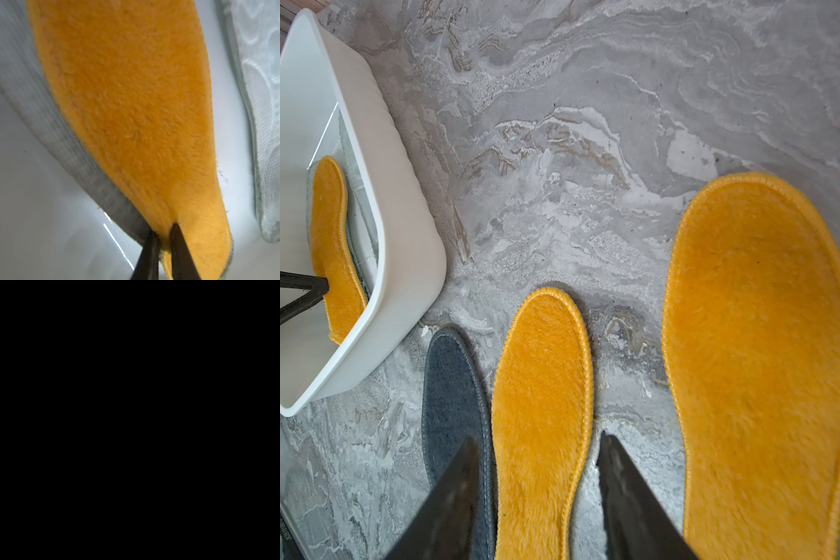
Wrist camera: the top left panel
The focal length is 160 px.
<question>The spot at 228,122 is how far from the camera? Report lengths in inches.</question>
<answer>4.0 inches or so.</answer>
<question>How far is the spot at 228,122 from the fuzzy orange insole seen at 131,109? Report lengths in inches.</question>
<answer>2.8 inches</answer>
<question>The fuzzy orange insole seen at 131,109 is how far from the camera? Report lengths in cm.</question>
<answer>7.6 centimeters or so.</answer>
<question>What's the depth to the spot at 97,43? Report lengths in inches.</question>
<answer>Looks like 2.8 inches.</answer>
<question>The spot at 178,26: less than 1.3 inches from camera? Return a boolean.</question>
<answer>false</answer>
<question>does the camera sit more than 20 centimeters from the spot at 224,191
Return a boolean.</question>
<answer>false</answer>
